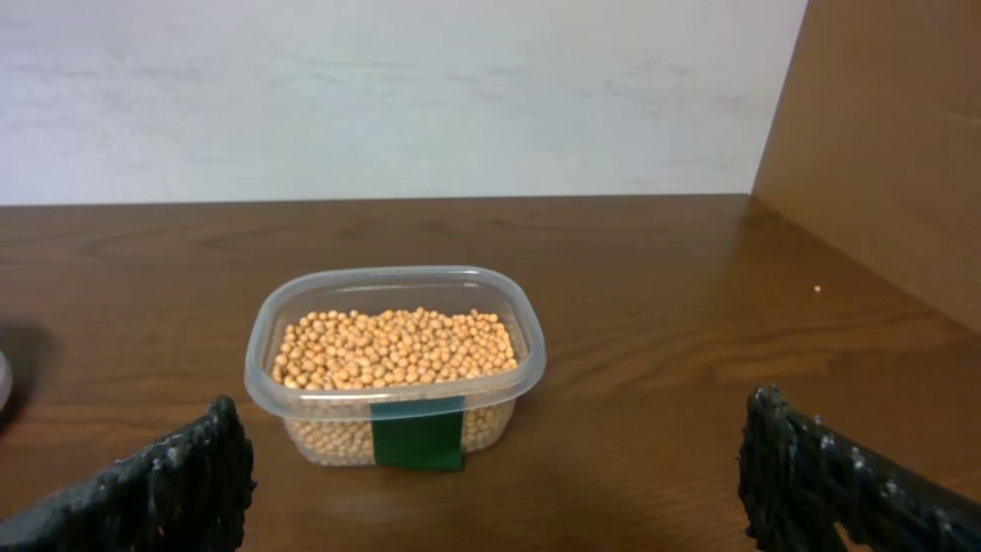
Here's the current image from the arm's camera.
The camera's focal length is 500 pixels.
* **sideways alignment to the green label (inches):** left: 1.4
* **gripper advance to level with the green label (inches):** 5.1
